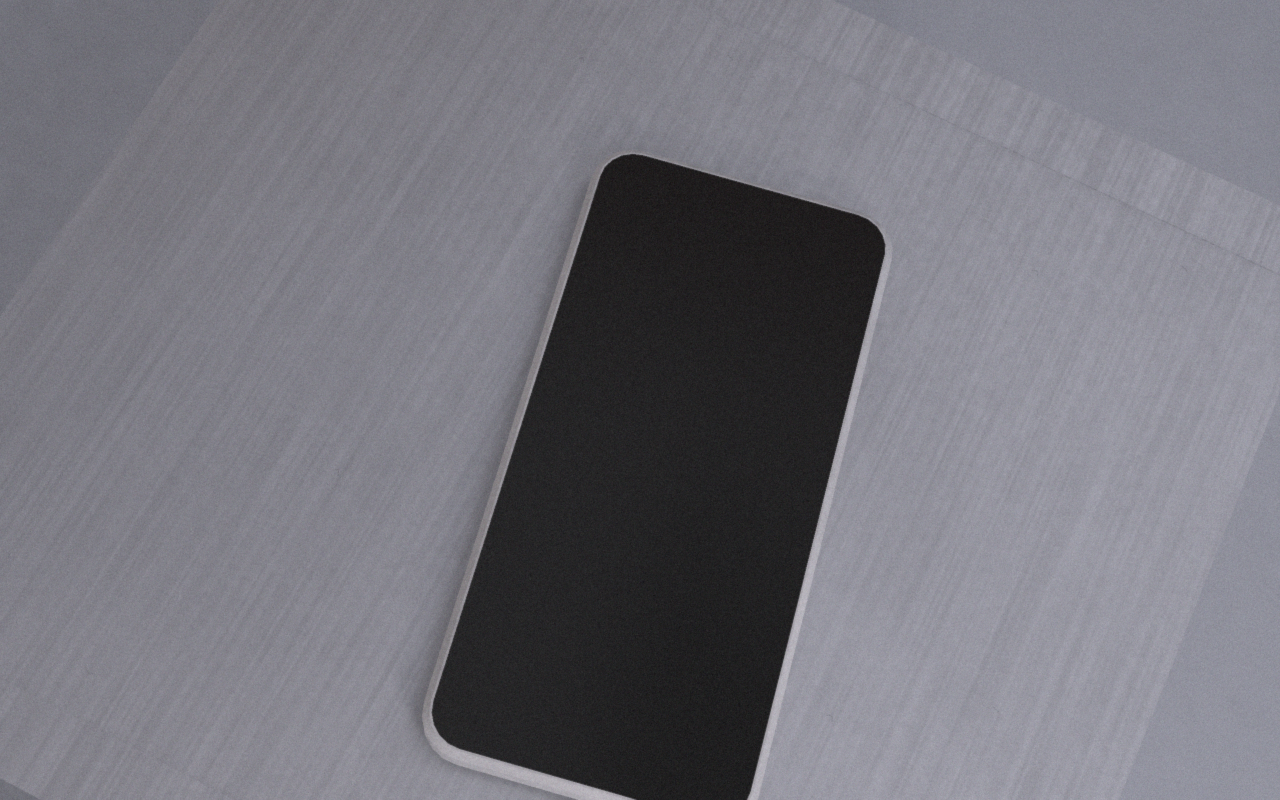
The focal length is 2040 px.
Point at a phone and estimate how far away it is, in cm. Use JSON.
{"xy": [662, 490], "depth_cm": 44.9}
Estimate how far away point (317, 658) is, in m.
0.437
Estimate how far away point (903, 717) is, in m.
0.442
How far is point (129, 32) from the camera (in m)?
0.861
